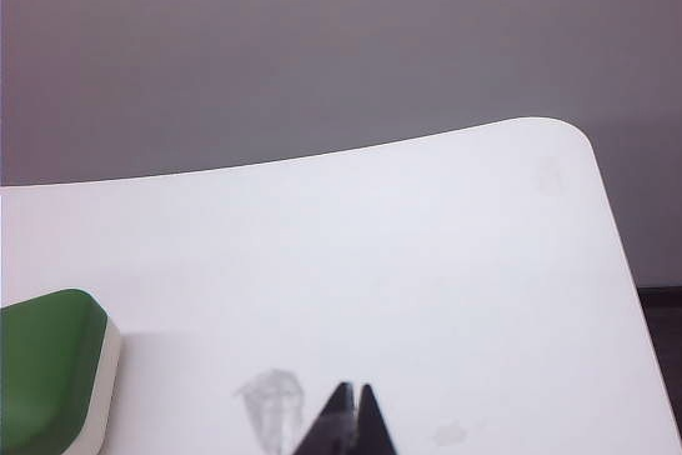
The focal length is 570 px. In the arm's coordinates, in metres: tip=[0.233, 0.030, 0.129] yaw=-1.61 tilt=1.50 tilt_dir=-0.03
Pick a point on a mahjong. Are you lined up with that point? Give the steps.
Mahjong: at (53, 378)
Spot straight below the gripper: below the picture
Error right in the picture ≈ -0.199 m
Error up in the picture ≈ 0.114 m
Picture right, in the arm's axes = (cos(yaw), sin(yaw)) = (cos(-1.61), sin(-1.61)) = (-0.039, -0.999)
Picture up, in the arm's axes = (-sin(yaw), cos(yaw)) = (0.999, -0.039)
Move = error right · picture right + error up · picture up = -0.199 · (-0.039, -0.999) + 0.114 · (0.999, -0.039) = (0.122, 0.194) m
New position = tip + move = (0.233, 0.030) + (0.122, 0.194) = (0.355, 0.224) m
Length of the move = √(0.122² + 0.194²) = 0.229 m
Lined up (within 0.02 m)? 0.229 ≥ 0.02, so no
